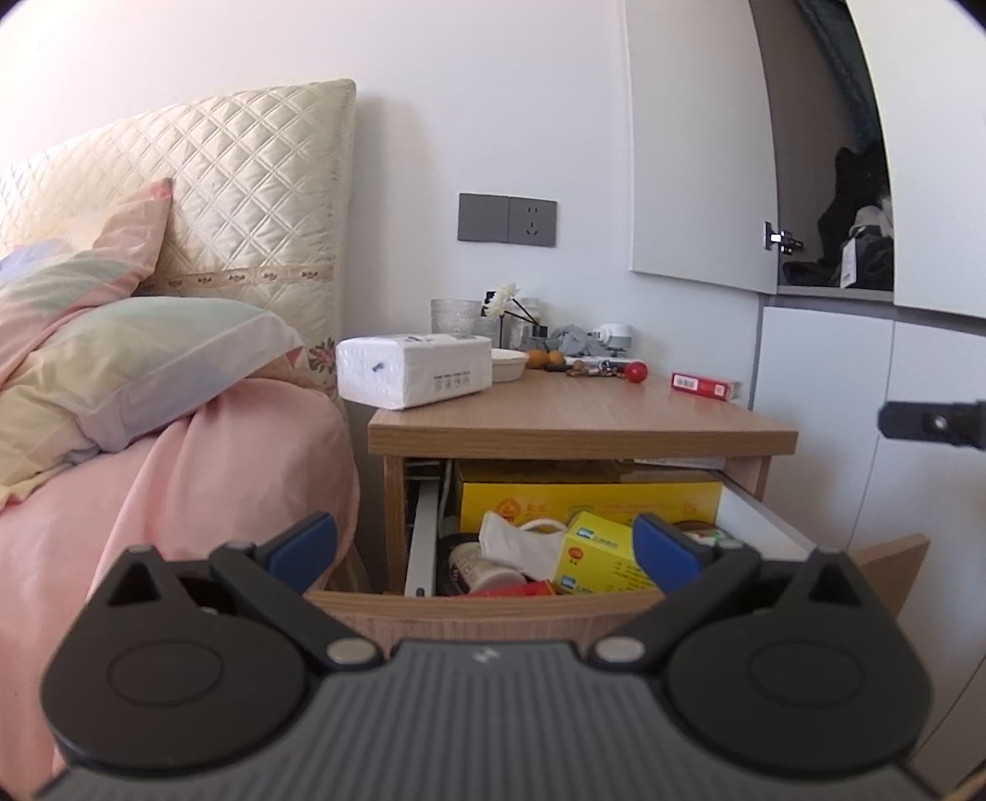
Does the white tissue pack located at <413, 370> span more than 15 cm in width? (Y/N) N
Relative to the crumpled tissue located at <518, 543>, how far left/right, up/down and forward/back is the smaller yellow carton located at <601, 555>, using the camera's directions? 5.7 cm to the right, then 0.1 cm down, then 3.6 cm back
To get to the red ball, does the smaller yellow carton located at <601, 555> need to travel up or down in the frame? Up
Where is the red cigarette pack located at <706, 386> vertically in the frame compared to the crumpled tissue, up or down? Up
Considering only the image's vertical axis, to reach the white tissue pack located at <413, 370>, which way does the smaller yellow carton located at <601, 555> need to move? Up
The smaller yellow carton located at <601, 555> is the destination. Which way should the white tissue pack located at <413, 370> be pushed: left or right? Right
